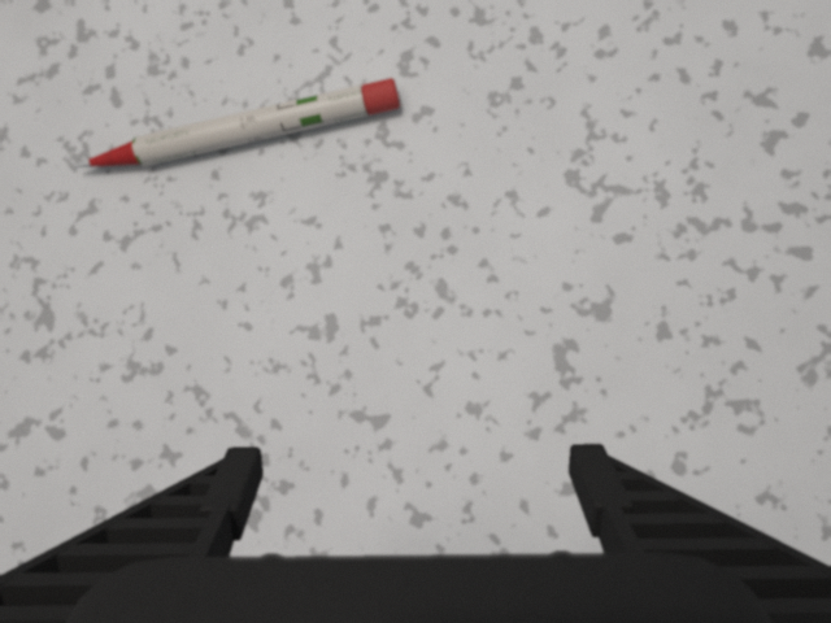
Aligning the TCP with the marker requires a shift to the left.
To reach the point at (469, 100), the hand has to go right.
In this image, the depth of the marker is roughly 0.293 m.
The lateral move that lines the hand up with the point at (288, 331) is 0.052 m to the left.
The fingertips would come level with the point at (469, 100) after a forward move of 0.193 m.
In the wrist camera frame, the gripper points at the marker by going up.
